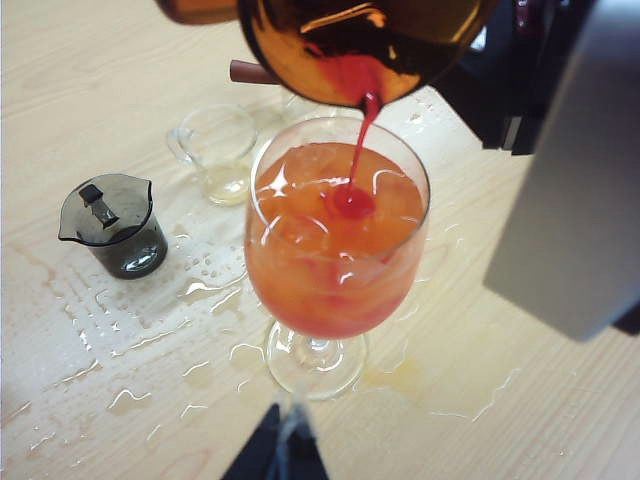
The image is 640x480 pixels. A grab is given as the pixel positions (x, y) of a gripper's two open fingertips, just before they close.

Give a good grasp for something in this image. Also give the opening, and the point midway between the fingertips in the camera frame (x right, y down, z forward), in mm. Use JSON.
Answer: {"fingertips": [[58, 262], [176, 201]], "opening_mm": 90, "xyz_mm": [-152, -8, 332]}

